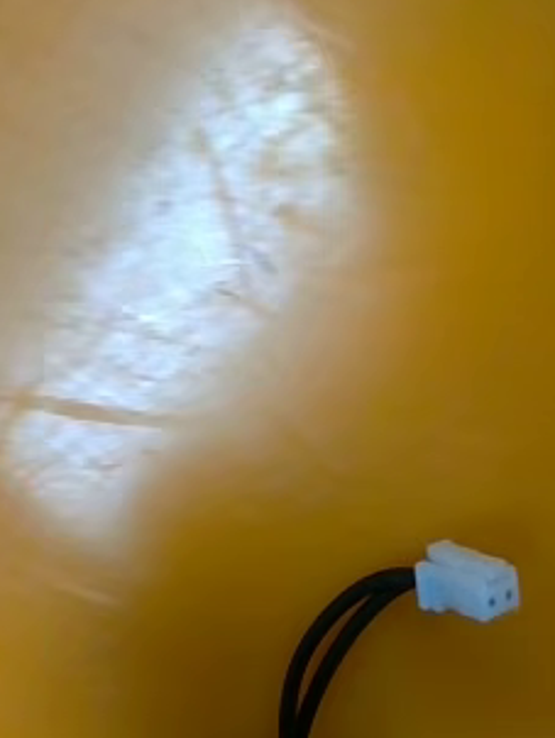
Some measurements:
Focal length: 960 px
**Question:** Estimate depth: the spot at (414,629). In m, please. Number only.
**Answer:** 0.096

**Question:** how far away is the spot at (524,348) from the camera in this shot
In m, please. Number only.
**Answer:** 0.087

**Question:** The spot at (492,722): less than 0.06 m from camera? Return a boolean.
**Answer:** false

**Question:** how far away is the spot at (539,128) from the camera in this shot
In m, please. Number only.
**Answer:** 0.081

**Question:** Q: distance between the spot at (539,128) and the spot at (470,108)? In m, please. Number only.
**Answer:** 0.006

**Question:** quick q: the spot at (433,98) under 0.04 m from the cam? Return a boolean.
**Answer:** false

